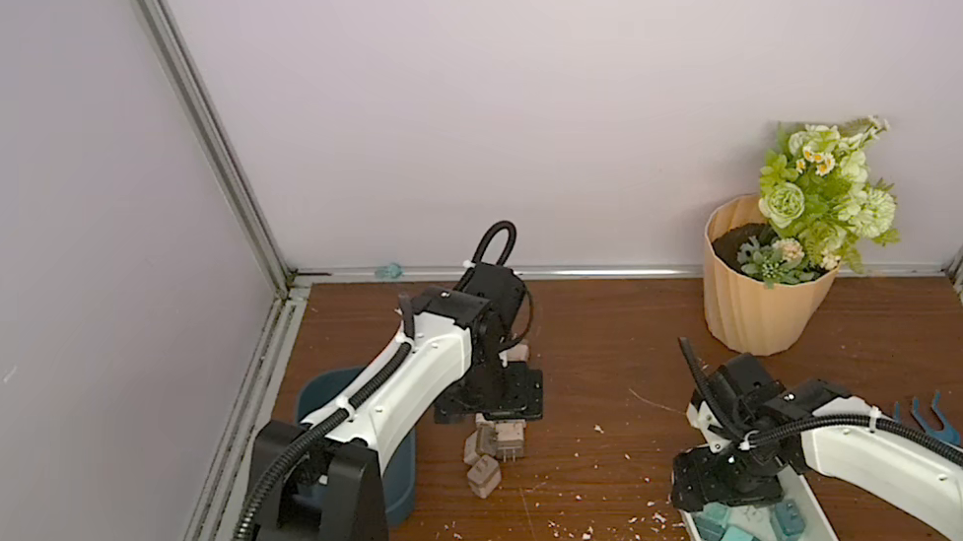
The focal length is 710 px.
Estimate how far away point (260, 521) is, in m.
0.527
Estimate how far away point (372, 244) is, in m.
1.237
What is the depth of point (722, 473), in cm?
79.9
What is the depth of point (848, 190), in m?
0.914
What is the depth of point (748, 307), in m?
1.014
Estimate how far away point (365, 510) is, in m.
0.514
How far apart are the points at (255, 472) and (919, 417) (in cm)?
90.0
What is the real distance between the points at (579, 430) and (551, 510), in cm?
13.6
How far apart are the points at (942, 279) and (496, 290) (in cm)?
87.0
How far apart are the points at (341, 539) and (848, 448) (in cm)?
41.0
